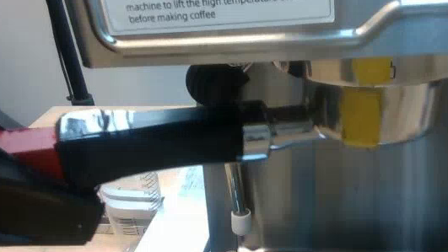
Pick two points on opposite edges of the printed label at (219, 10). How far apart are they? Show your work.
Physical size ≈ 7.4 cm
Edge pixels: (90, 10), (334, 10)
Apparent size = 334 − 90 = 244 px
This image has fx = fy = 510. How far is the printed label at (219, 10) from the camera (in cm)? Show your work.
Depth = focal length × physical size ÷ apparent size = 510 × 7.4 ÷ 244 = 15.5 cm
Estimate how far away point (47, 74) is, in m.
1.14
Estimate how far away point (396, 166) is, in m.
0.30
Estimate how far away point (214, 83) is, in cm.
27.7
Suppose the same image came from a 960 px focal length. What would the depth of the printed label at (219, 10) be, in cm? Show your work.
Depth = focal length × physical size ÷ apparent size = 960 × 7.4 ÷ 244 = 29.1 cm
